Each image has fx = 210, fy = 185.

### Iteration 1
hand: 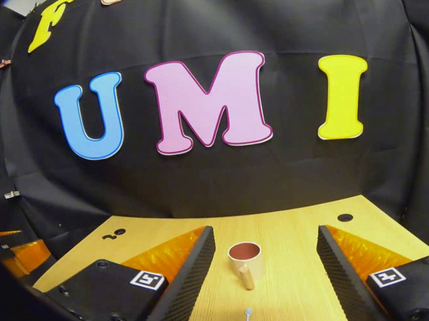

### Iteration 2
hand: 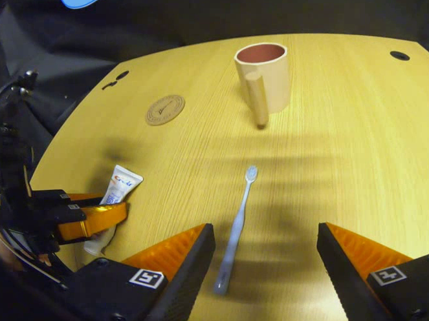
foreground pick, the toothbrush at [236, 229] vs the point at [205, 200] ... toothbrush at [236, 229]
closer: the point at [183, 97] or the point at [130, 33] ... point at [183, 97]
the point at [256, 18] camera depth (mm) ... 433

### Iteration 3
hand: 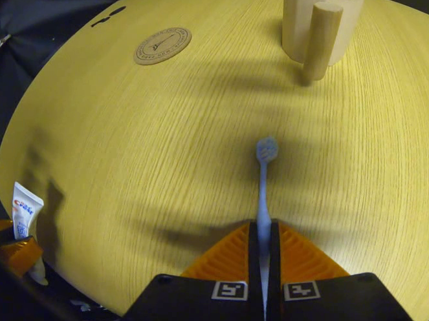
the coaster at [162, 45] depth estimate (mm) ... 262
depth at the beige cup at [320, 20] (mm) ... 97
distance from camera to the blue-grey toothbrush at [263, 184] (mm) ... 158
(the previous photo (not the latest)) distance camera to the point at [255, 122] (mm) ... 284

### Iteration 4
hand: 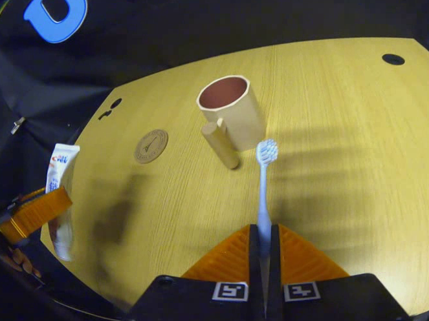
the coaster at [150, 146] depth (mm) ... 442
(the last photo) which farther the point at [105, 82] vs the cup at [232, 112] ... point at [105, 82]

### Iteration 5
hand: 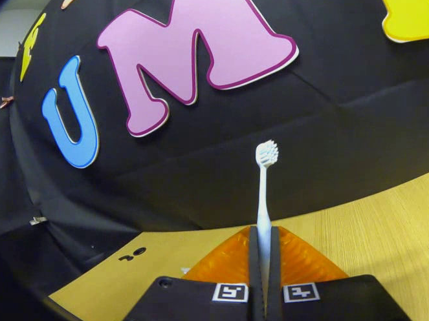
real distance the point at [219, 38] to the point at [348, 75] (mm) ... 211
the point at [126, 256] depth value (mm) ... 574

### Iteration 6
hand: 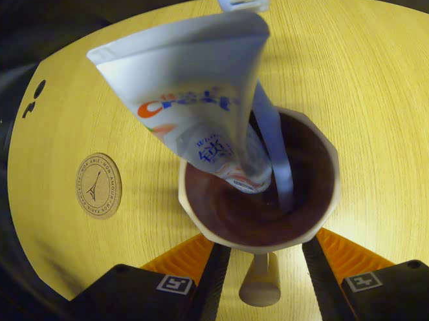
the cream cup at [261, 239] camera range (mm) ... 94
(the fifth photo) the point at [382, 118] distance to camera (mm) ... 243
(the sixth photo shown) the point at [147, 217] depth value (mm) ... 209
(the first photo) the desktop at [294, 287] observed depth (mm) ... 358
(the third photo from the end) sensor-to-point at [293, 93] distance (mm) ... 349
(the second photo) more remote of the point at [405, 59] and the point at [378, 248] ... point at [405, 59]
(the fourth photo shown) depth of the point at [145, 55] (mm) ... 552
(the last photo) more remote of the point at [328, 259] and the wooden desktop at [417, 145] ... wooden desktop at [417, 145]
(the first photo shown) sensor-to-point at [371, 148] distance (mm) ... 576
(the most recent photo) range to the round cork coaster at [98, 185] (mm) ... 235
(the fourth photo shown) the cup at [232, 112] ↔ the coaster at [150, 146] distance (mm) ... 248
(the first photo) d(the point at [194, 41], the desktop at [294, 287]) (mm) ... 770
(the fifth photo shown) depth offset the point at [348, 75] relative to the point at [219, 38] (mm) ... -37
